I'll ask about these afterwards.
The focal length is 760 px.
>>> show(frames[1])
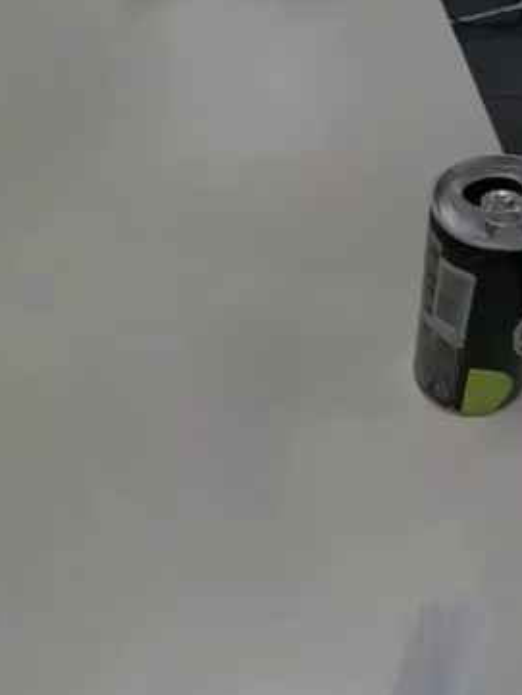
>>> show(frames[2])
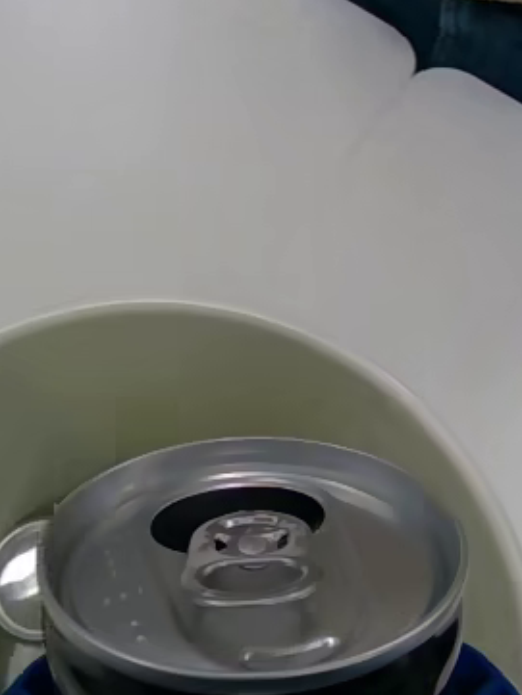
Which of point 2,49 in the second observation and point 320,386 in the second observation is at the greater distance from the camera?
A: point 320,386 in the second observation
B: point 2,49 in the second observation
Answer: B
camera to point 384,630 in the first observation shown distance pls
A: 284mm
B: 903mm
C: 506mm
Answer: A
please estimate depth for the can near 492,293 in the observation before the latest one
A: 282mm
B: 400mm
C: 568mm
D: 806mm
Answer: A
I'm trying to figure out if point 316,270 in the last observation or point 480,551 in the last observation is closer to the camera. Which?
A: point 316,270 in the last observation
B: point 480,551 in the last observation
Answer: B
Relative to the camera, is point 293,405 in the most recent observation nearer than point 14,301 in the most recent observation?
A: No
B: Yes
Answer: B
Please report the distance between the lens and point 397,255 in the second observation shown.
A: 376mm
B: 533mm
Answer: B
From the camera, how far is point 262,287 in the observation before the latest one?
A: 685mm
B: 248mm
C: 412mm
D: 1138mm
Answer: C
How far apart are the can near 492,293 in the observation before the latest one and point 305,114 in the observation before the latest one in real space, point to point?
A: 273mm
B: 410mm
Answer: A
